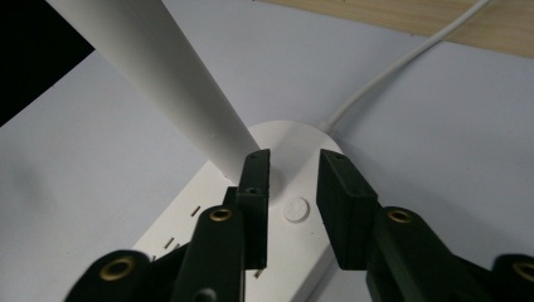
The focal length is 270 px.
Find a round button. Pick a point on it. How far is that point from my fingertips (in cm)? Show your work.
Where the fingertips would meet: pixel (288, 166), depth ≈ 11.2 cm
Round button: pixel (296, 209), depth ≈ 14.8 cm
Ahead = object depth - fingertip depth = 14.8 - 11.2 = 3.6 cm
Right of the fingertips ≈ 0.7 cm
Down from the fingertips ≈ 2.5 cm
Straight-line distance = sqrt(ahead^2 + right^2 + down^2) = sqrt(3.6^2 + 0.7^2 + 2.5^2) = 4.4 cm
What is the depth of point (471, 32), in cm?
20.9
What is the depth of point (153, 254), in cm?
16.5
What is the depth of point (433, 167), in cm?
16.6
